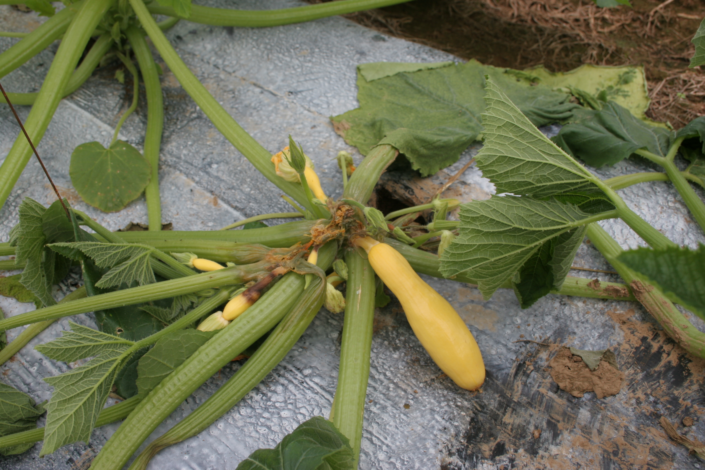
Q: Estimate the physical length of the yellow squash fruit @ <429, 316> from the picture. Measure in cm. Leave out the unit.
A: 16.3
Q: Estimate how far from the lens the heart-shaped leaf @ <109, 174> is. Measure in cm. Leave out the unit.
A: 67.4
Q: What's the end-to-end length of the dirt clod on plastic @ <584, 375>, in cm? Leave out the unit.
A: 6.8
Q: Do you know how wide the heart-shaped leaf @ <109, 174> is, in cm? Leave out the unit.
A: 8.1
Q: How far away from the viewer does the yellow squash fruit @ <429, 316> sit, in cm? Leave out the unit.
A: 52.7
